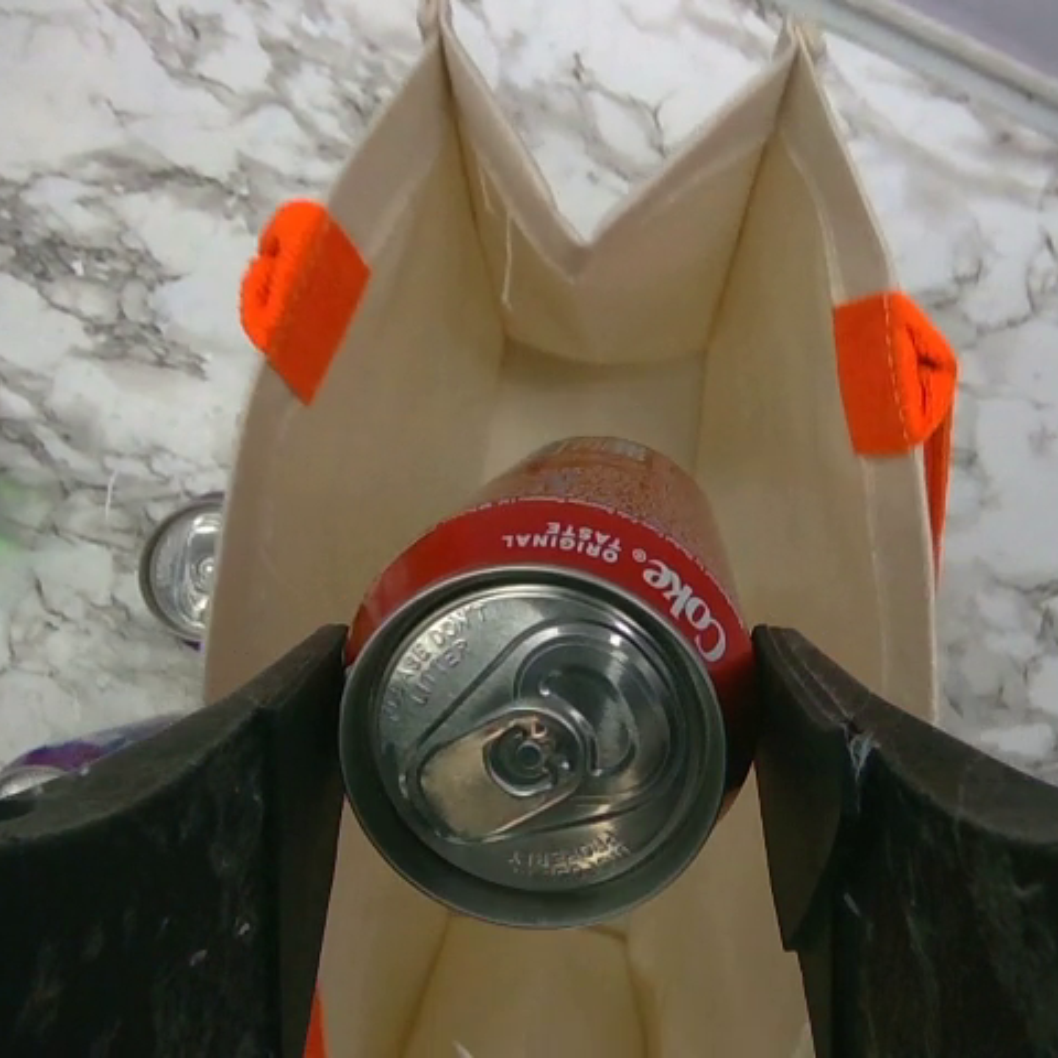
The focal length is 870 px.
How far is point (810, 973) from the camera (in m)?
0.107
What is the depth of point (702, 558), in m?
0.128
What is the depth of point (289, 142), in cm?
46.2
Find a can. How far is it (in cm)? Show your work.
Location: (545, 721)
Edge pixels: (349, 682), (750, 682)
Size in the image = 750 − 349 = 401 px
Real size ≈ 5.6 cm
Distance from the camera = focal length × real size ÷ size in the image = 870 × 5.6 ÷ 401 = 12.1 cm
